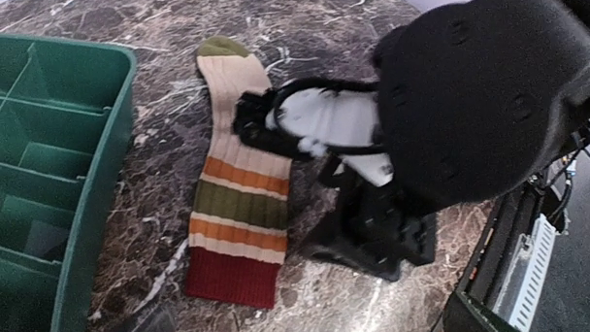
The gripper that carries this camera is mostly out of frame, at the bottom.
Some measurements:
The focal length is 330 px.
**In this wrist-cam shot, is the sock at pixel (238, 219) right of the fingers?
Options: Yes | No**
No

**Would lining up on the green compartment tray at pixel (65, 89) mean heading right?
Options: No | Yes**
No

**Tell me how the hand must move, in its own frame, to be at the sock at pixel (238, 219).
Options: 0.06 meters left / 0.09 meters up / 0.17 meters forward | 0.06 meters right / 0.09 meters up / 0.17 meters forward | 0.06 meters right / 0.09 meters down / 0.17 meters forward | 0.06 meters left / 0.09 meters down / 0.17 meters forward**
0.06 meters left / 0.09 meters down / 0.17 meters forward

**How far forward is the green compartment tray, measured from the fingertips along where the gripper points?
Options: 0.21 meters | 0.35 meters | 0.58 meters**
0.21 meters

